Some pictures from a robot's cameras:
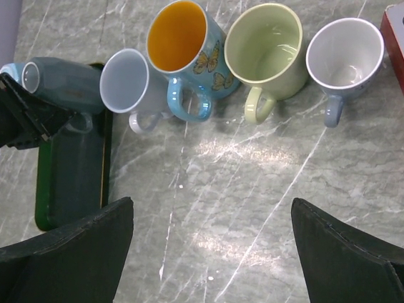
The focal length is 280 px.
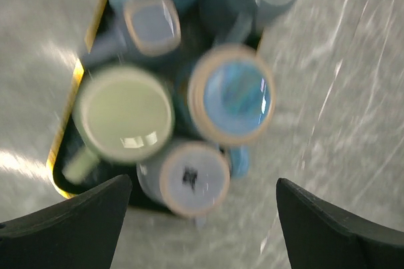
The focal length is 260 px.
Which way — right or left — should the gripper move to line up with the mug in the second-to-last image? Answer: right
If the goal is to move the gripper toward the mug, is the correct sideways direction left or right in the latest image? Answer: left
